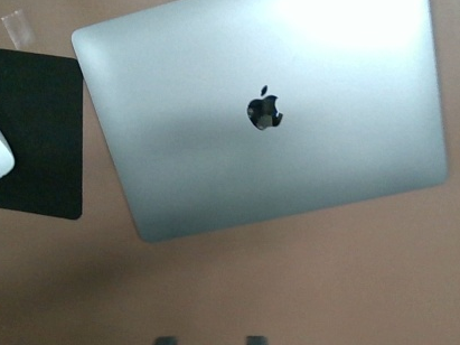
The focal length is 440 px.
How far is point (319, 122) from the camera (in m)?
0.391
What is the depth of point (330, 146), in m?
0.397
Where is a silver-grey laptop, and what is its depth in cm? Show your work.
Location: (263, 98)
Endpoints: (109, 148), (434, 55)
Apparent size = sqrt((434 - 109)**2 + (148 - 55)**2) = 338 px
Actual size ~ 30.3 cm
Distance from the camera = focal length * actual size / apparent size = 440 * 30.3 / 338 = 39.4 cm
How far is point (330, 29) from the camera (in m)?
0.365
